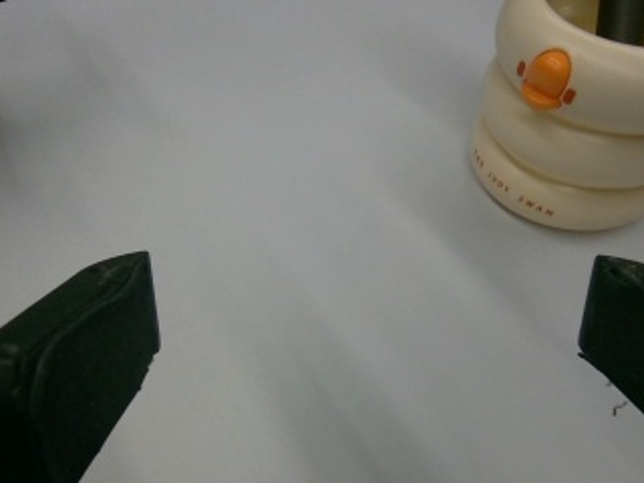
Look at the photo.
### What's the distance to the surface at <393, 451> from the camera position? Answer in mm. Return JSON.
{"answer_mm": 176}

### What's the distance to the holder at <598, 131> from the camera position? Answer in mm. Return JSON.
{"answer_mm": 171}

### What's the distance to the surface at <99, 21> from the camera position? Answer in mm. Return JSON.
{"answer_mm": 382}

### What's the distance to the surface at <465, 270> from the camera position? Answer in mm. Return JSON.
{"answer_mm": 217}

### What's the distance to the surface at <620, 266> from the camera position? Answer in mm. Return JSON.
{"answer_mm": 79}

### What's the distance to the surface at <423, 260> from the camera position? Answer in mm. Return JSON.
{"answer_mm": 223}

